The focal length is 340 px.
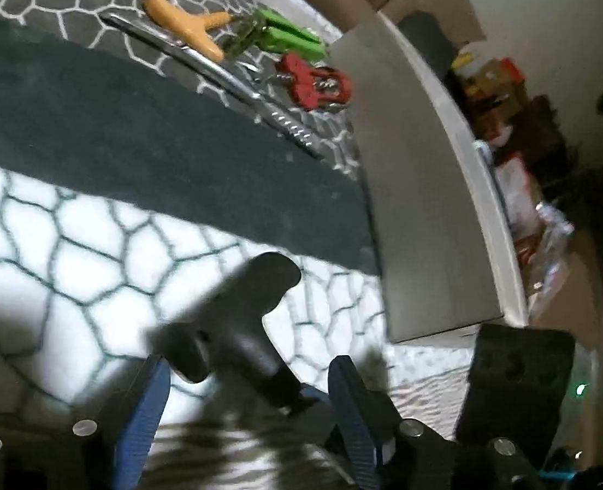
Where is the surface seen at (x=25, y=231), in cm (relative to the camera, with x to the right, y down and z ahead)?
(-10.1, -0.8, 9.4)

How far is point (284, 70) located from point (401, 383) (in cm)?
29.7

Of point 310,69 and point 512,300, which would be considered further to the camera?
point 512,300

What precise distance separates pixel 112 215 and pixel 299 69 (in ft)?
0.763

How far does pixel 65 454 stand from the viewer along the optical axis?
5.0 centimetres

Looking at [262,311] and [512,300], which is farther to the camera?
[512,300]

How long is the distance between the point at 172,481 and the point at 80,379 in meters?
0.057

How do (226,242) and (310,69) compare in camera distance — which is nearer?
(226,242)

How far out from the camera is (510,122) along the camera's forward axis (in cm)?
208.4

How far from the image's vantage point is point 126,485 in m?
0.055

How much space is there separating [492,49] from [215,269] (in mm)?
2428

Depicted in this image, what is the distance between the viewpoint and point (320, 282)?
0.733ft

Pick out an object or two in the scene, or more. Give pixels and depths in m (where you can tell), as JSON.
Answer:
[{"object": "grey container", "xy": [415, 187], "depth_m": 0.288}, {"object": "red corkscrew", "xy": [314, 81], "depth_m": 0.307}, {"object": "dark band", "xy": [88, 111]}, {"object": "green clip", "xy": [290, 34], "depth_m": 0.292}]

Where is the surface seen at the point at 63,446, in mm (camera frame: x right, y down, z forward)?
(-53, 46, 52)

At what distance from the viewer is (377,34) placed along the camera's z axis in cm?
36.0

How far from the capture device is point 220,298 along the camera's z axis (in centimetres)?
14.7

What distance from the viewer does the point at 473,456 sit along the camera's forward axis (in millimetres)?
64

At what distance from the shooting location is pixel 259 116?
23.4cm
